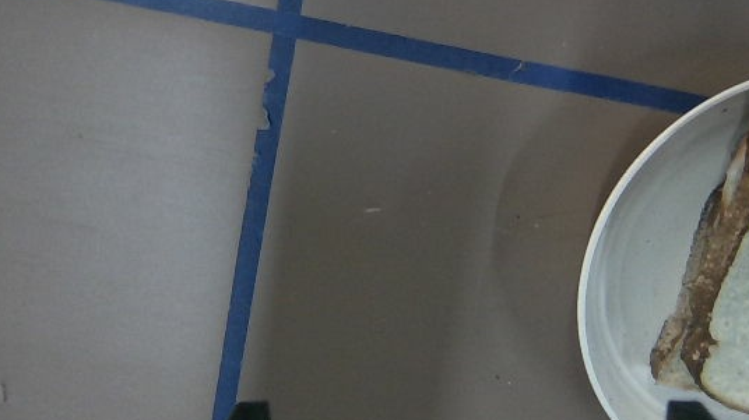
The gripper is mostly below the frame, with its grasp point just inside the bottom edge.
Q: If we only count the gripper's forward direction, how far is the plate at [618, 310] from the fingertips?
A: 13.8 cm from the fingertips.
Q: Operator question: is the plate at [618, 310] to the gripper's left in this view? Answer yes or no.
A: No
